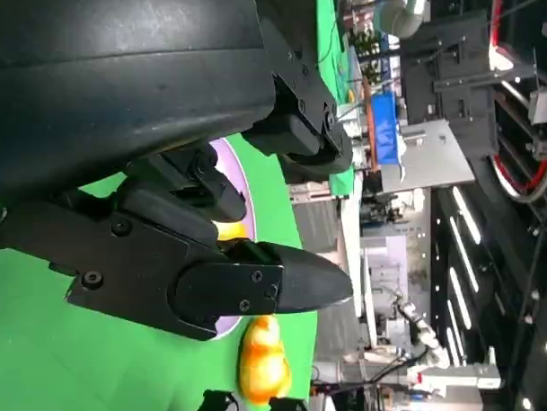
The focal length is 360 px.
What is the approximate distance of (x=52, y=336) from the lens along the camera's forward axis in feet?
0.611

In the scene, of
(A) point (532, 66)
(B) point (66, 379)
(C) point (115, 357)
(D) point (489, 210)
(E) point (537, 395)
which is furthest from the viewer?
(D) point (489, 210)

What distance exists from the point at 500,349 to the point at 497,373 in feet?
10.145

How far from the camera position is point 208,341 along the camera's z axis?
346mm

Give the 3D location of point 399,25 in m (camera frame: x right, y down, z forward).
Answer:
(0.544, -0.782, 1.519)

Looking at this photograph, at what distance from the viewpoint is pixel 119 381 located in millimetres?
227

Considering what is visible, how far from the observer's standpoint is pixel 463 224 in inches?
195.35

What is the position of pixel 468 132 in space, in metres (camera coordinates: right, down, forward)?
(1.270, -0.477, 2.268)

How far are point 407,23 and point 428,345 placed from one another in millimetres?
1906

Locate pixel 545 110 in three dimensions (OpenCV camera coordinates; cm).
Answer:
(297.7, -104.9, 376.9)

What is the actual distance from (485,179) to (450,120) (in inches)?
128.91

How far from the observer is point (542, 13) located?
436.1cm

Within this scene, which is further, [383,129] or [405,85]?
[405,85]

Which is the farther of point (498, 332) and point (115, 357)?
point (498, 332)

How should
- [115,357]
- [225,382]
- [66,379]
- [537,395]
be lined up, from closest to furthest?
[66,379] → [115,357] → [225,382] → [537,395]

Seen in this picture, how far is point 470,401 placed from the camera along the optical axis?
423.1 cm

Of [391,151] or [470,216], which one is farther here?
[470,216]

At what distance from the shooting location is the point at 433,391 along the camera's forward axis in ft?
8.035

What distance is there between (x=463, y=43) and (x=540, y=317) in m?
3.364

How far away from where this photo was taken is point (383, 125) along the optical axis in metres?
1.165

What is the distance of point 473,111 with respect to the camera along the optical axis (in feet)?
7.318

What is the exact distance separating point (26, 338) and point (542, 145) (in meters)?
5.055

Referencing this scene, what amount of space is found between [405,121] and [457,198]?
301.7 cm
